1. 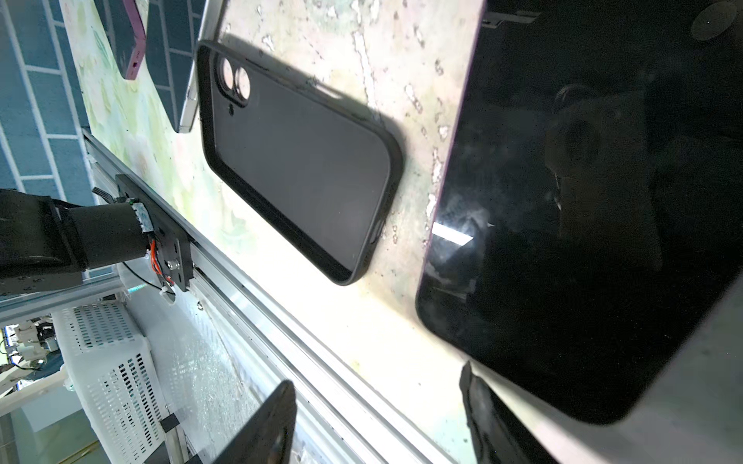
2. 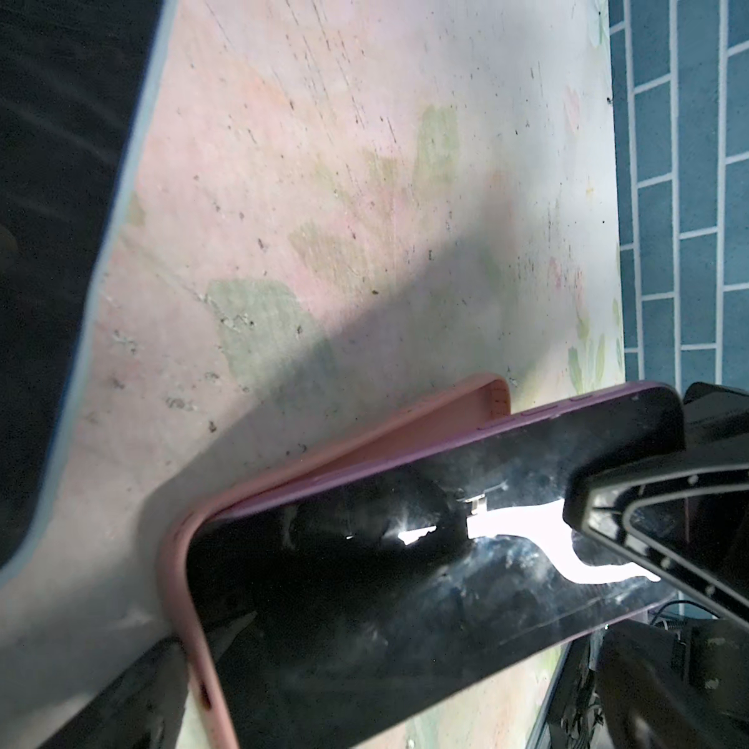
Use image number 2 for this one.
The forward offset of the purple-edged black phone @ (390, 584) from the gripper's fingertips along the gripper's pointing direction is 0.017 meters.
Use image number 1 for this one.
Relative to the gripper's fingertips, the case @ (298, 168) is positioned 0.040 meters left, 0.059 meters up and 0.077 meters forward.
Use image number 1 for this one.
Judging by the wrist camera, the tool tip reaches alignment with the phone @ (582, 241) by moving up.
